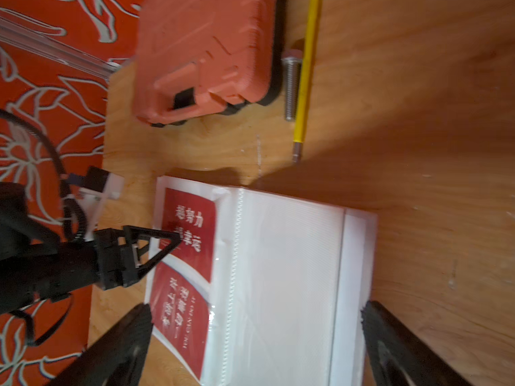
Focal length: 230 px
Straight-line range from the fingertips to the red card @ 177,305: 27.1 cm.
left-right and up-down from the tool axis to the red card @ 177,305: Left by 11.5 cm / down by 19.2 cm.
